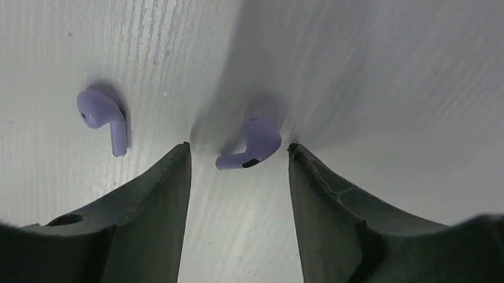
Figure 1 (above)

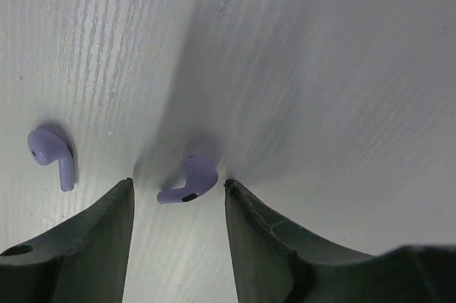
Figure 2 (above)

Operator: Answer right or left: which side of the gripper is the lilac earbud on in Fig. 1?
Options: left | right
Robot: left
